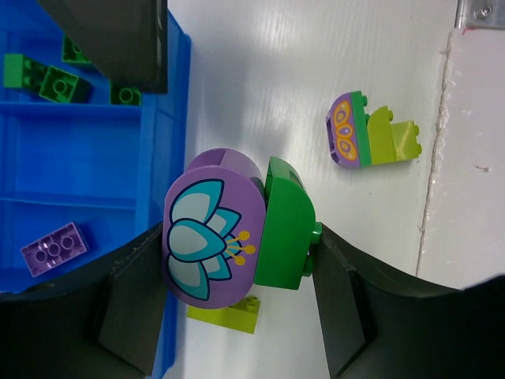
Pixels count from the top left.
- I'm about to grab the purple brick at pixel (x=61, y=245). How wide is it, in centimeters? A rough figure will do.
- The purple brick at pixel (x=61, y=245) is approximately 3 centimeters in width.
- Along the viewing direction, how far away is the bright blue plastic four-compartment tray, in centimeters? A rough figure will do.
- The bright blue plastic four-compartment tray has a depth from the camera of 31 centimeters.
